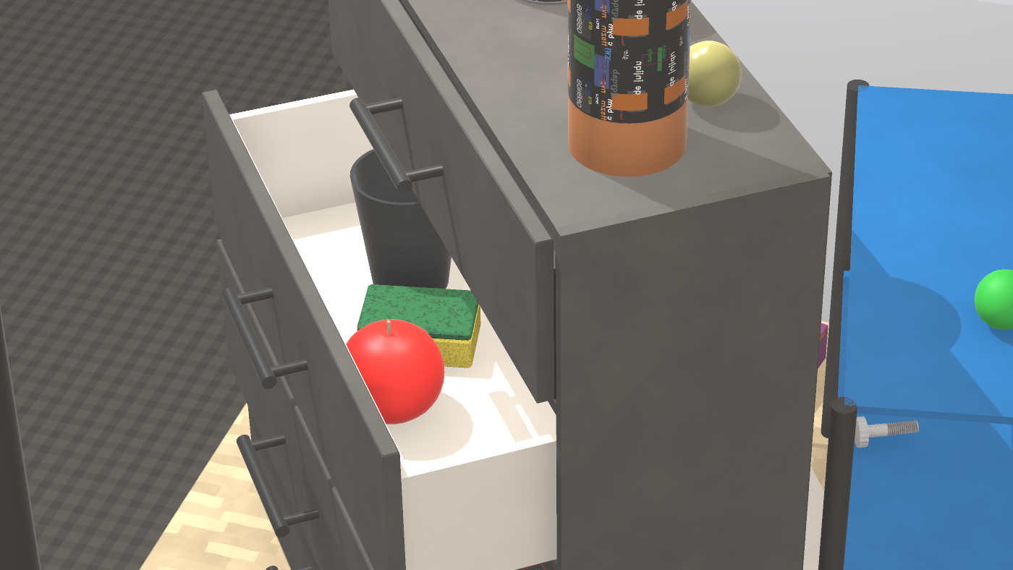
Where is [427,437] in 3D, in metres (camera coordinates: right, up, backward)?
(-0.056, -0.110, -1.847)

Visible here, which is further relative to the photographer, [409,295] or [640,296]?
[409,295]

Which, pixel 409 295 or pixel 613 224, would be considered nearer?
pixel 613 224

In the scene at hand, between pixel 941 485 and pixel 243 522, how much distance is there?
0.616 metres

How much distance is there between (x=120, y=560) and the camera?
3.096 meters

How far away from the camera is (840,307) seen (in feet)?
7.234

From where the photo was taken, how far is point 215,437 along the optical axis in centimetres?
327.8

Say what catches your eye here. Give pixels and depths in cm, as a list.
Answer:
- ball (713, 74): 165.2 cm

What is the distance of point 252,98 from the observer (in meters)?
3.918

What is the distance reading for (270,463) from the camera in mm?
2130

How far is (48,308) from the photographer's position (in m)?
3.501

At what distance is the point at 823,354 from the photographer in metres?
2.370

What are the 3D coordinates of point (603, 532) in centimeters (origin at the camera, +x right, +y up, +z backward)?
(6.5, -16.6, -172.6)

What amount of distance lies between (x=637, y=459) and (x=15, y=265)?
2.039 meters

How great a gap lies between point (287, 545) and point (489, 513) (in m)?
0.475

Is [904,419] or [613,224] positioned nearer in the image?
[613,224]

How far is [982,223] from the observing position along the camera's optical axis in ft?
6.317

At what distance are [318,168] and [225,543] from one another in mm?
356
